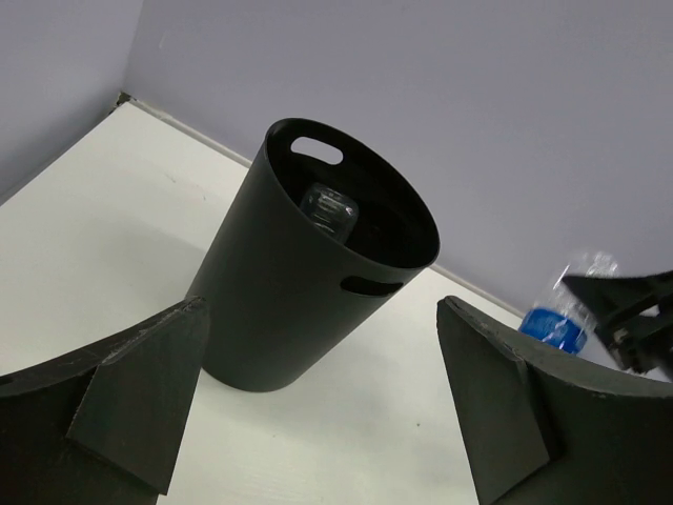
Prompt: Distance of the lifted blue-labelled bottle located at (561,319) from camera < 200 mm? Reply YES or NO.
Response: NO

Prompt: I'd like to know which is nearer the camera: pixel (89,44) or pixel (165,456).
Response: pixel (165,456)

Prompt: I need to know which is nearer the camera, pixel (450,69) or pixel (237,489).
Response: pixel (237,489)

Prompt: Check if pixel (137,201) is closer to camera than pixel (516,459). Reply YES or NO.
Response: NO

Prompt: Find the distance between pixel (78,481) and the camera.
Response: about 78 mm

